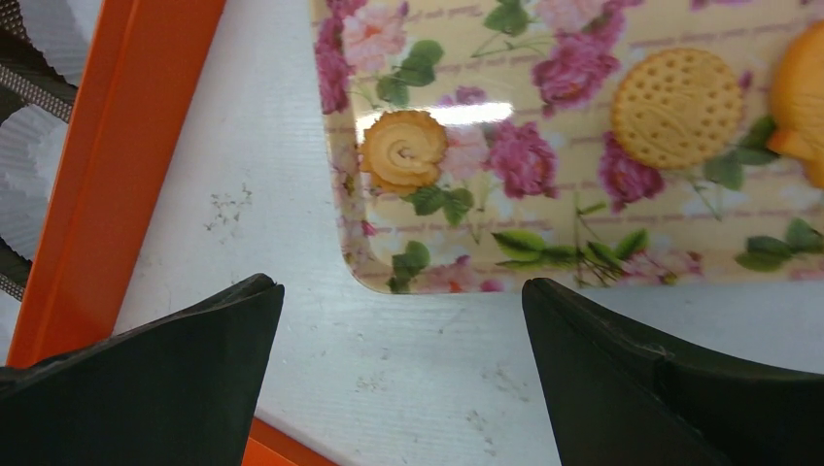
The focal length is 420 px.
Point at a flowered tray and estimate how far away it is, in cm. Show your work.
Location: (541, 206)
Edges: (329, 146), (765, 146)
Size in pixels = 765 - 329 = 436 px
Real size ≈ 19.1 cm
Depth = focal length · real size / size in pixels = 420 · 19.1 / 436 = 18.4 cm
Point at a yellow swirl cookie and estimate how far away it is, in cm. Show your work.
Location: (404, 140)
Edges: (361, 152), (444, 152)
Size in pixels = 444 - 361 = 83 px
Real size ≈ 4.1 cm
Depth = focal length · real size / size in pixels = 420 · 4.1 / 83 = 20.7 cm
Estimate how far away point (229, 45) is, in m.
0.222
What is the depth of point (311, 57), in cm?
21.4
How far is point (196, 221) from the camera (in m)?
0.245
